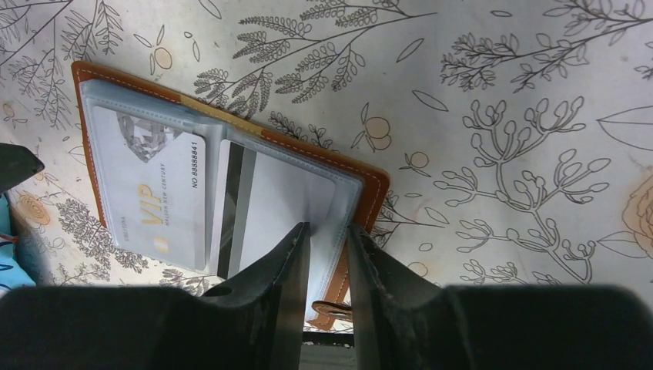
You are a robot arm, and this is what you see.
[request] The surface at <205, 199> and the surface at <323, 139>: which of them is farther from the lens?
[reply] The surface at <205, 199>.
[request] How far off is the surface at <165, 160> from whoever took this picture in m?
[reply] 0.154 m.
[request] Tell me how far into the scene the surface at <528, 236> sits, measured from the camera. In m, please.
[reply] 0.129 m.
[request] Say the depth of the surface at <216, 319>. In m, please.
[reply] 0.042 m.
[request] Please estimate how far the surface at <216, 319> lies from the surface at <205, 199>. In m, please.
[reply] 0.128 m.
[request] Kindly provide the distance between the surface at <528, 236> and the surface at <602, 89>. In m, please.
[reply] 0.057 m.
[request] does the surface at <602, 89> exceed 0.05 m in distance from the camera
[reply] Yep.
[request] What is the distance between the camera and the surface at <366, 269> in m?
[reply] 0.090 m.
